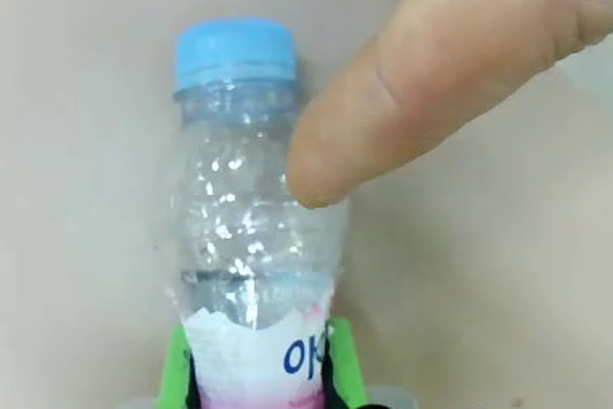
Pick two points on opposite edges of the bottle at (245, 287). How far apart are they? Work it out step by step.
Real span ≈ 3.5 cm
Edge pixels: (170, 285), (333, 291)
Span in pixels = √((333 − 170)² + (291 − 285)²) = 163 px
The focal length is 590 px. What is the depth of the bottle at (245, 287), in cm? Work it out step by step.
Depth = focal length × real span / span in pixels = 590 × 3.5 / 163 = 12.7 cm
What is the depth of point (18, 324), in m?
0.18
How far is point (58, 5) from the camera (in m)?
0.17
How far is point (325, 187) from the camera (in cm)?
12.0
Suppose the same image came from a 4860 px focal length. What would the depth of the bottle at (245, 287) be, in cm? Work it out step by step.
Depth = focal length × real span / span in pixels = 4860 × 3.5 / 163 = 104.4 cm
